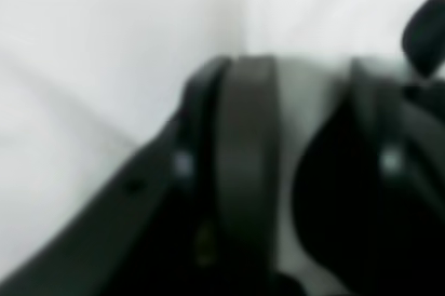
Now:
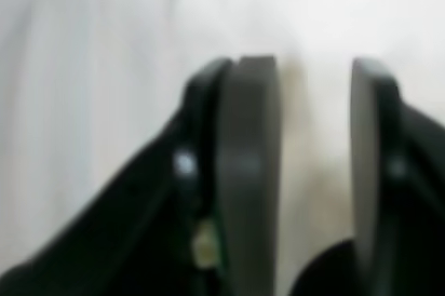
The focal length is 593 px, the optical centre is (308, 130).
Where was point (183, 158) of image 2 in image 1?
on the gripper
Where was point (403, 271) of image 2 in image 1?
on the gripper
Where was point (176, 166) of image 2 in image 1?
on the gripper
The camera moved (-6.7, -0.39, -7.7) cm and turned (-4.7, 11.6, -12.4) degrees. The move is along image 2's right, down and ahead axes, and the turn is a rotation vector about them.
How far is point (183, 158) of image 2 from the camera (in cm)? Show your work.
In image 1: it moves with the camera, so can't triangulate
Estimated depth ≈ 9.0 cm
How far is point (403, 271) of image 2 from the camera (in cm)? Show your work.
In image 1: it moves with the camera, so can't triangulate
Estimated depth ≈ 9.7 cm
